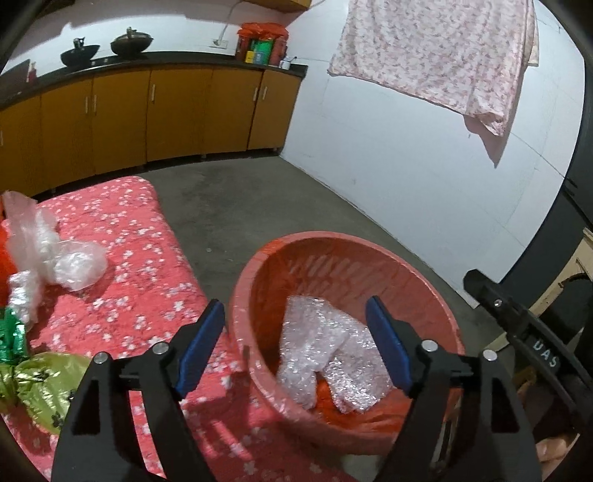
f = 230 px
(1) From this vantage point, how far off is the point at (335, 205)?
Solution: 147 cm.
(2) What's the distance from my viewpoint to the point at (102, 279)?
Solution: 16 cm.
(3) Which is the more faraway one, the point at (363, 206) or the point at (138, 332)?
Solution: The point at (363, 206).
